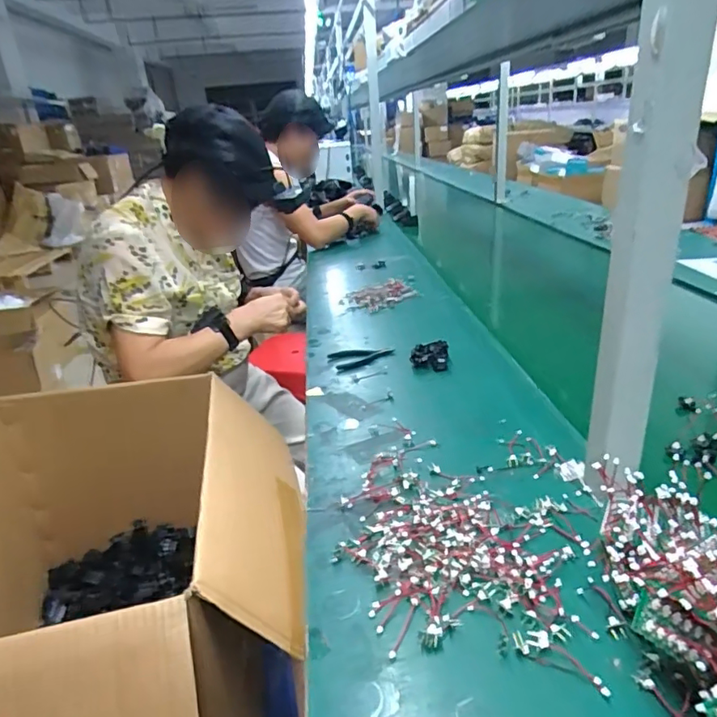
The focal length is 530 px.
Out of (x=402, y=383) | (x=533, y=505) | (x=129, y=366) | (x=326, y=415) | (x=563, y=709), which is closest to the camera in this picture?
(x=563, y=709)

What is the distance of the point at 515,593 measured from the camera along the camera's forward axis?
456mm

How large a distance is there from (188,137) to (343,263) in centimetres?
66.5

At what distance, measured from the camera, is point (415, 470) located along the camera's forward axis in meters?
0.626

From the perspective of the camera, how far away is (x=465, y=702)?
38.2 centimetres

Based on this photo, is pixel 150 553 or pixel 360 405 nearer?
pixel 360 405

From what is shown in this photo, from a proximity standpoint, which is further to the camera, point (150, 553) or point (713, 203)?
point (713, 203)

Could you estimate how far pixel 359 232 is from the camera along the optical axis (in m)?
1.811

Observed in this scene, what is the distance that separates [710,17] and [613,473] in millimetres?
378

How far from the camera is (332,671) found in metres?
0.413

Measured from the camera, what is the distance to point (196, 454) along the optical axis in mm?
982

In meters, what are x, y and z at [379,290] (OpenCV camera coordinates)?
(0.048, -0.156, 1.232)

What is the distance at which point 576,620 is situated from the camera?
0.421 meters

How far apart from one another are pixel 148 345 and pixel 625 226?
0.780 metres

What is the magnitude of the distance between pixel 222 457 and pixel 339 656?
0.432 meters

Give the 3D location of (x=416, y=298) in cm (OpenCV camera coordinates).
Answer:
(13.0, -13.5, 119.3)

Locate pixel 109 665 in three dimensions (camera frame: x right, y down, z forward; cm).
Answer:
(-20.3, 25.0, 43.4)

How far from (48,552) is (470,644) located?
2.970ft

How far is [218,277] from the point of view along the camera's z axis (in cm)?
113.0

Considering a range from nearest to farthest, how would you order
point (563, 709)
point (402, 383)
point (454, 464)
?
1. point (563, 709)
2. point (454, 464)
3. point (402, 383)

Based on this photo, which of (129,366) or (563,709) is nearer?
(563,709)

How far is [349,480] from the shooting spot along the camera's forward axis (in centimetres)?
62.3

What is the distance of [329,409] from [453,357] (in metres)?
0.250
